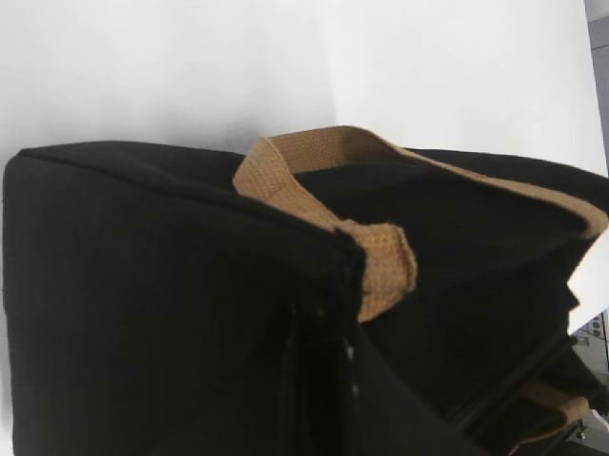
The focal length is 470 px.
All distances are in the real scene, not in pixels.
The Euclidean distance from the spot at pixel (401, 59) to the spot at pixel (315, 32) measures 7.5 cm.
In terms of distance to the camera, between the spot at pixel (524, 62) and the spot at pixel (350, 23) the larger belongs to the spot at pixel (524, 62).
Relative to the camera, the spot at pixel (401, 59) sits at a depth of 31.9 cm.
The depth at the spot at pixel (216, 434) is 6.5 cm.
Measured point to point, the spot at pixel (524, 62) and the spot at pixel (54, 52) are 38.4 cm apart.
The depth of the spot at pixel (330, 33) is 28.0 cm.
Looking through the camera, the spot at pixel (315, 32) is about 27.2 cm away.
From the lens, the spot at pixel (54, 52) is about 19.0 cm away.
